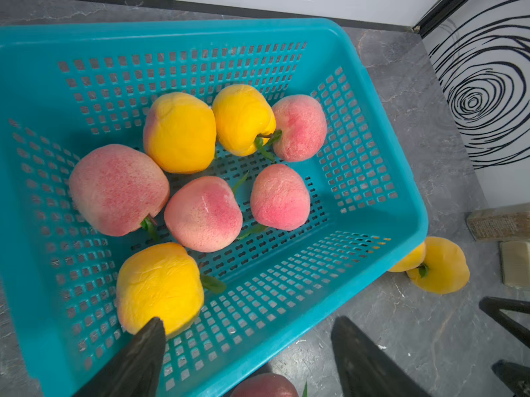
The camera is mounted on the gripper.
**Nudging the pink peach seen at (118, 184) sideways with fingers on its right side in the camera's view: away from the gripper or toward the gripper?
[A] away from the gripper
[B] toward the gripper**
[A] away from the gripper

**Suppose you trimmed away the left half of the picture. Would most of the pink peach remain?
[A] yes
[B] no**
[B] no

